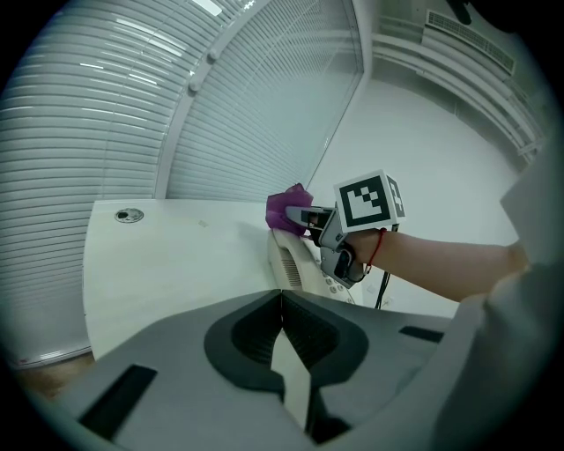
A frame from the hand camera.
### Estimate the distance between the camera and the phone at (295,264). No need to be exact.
The camera is 24 centimetres from the phone at (295,264).

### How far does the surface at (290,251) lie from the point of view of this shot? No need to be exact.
That's 24 centimetres.

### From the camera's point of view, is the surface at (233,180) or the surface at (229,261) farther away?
The surface at (233,180) is more distant.

